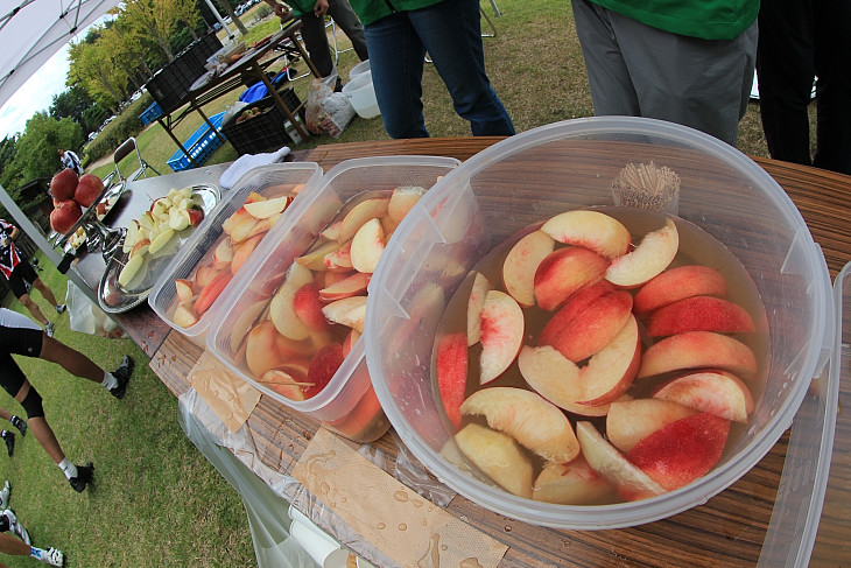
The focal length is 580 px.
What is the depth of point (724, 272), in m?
0.451
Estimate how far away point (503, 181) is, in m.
0.532
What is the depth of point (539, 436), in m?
0.403
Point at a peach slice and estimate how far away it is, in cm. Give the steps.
Position in the image: (698, 355)
Edge pixels: (641, 357), (753, 355)
Size in the image = sqrt((753 - 641)^2 + (357 - 355)^2) = 112 px
Physical size ≈ 7.8 cm
Distance = focal length * physical size / size in the image = 580 * 7.8 / 112 = 40.4 cm
